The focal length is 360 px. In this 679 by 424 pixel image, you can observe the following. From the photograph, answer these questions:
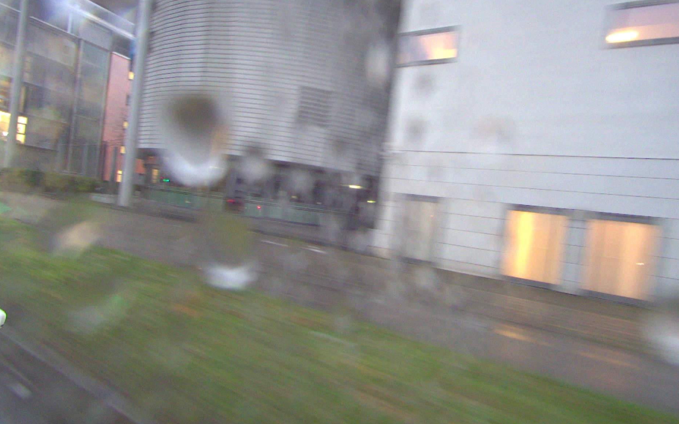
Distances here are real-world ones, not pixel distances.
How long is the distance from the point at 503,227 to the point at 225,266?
7.71m

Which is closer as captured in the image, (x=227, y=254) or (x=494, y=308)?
(x=494, y=308)

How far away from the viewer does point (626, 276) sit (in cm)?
898

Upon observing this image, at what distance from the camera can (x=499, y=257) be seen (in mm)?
10416

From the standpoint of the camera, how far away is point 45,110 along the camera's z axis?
44.5 m

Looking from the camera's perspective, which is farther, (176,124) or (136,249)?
(176,124)

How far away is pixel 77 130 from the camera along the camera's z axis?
145ft

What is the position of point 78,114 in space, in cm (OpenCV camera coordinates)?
(-3024, -1085, 4271)

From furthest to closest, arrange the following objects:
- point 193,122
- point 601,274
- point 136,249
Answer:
point 193,122 → point 601,274 → point 136,249

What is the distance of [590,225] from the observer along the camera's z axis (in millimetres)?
9384

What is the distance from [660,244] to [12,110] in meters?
39.0

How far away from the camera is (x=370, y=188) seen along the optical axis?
23.0 metres

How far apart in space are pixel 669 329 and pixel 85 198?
86.1 feet

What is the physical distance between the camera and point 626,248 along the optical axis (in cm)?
901

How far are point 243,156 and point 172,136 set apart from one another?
4.78m

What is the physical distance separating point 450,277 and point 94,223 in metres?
11.7

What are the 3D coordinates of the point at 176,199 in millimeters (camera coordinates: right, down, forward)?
(-12671, -936, 28361)

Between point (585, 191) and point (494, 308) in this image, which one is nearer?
point (494, 308)

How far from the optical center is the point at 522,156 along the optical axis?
10291mm

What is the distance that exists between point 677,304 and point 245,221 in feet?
56.3

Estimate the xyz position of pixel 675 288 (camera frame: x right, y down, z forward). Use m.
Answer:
(8.02, 1.75, 8.45)

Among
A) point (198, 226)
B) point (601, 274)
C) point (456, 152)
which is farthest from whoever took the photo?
point (198, 226)

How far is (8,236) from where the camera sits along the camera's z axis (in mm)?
7399
